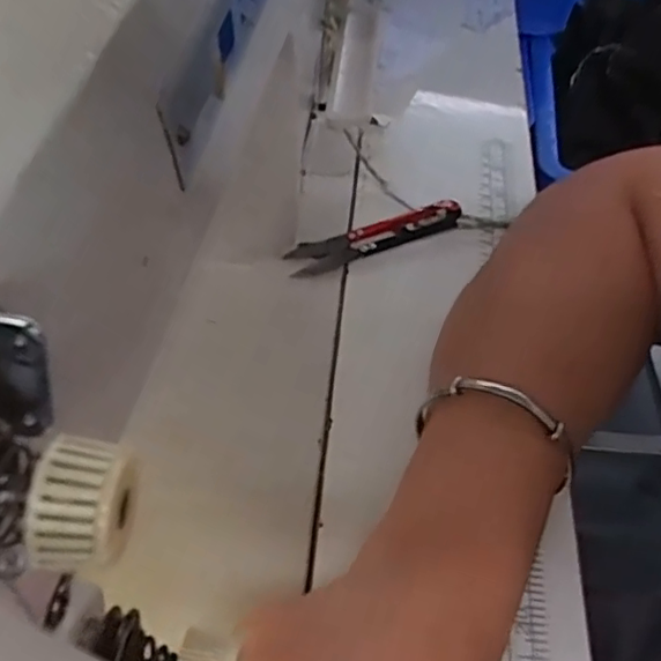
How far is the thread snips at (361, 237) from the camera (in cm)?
40.2
